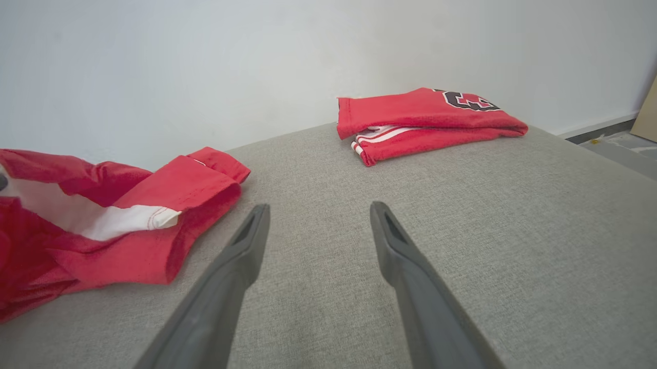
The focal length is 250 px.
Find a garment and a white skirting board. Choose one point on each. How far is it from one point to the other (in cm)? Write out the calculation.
Garment: at (425, 119), depth: about 29.8 cm
White skirting board: at (587, 127), depth: about 75.4 cm
Gap in the image plane: about 71.0 cm
Depth gap = 75.4 - 29.8 = 45.6 cm
Total distance = sqrt(gap in the image plane^2 + depth gap^2) = sqrt(71.0^2 + 45.6^2) = 84.4 cm
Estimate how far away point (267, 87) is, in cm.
55.0
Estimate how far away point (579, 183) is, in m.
0.214
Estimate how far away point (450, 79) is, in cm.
61.3
